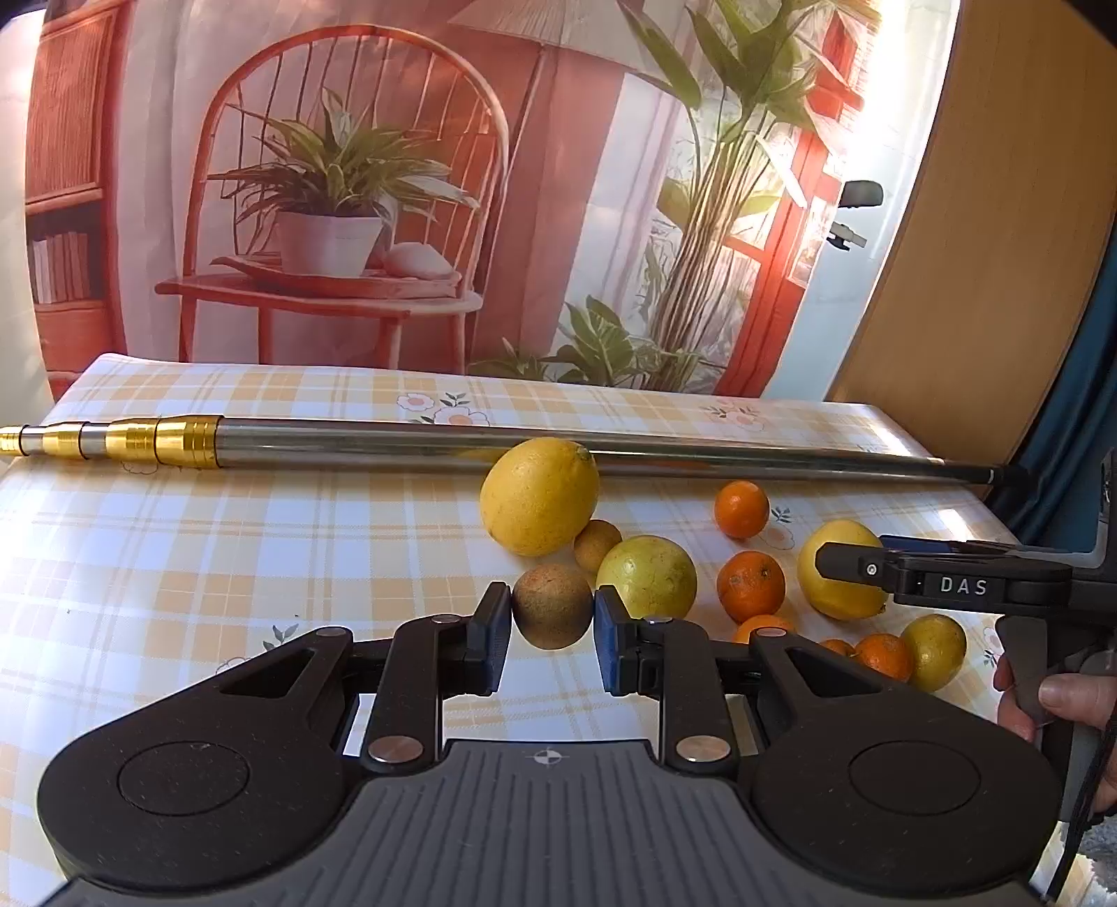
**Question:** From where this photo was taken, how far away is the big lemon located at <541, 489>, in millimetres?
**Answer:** Around 236 mm.

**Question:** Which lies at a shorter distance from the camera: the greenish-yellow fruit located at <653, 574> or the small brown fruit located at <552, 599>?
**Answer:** the small brown fruit

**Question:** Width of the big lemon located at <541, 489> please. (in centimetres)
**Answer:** The big lemon located at <541, 489>: about 5.3 cm.

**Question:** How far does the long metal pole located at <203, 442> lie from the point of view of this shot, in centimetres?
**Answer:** I'd estimate 24.4 cm.

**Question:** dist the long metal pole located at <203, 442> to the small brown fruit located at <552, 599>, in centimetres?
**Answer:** It's about 22.6 cm.

